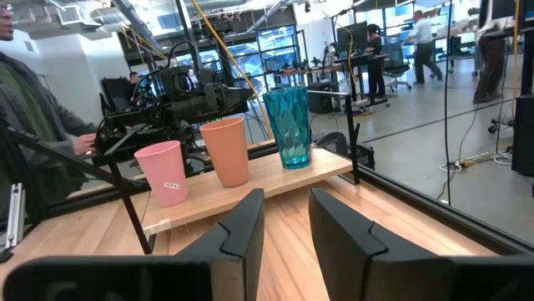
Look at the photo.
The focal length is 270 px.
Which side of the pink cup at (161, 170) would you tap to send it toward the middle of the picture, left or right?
left
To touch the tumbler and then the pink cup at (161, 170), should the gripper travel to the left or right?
left
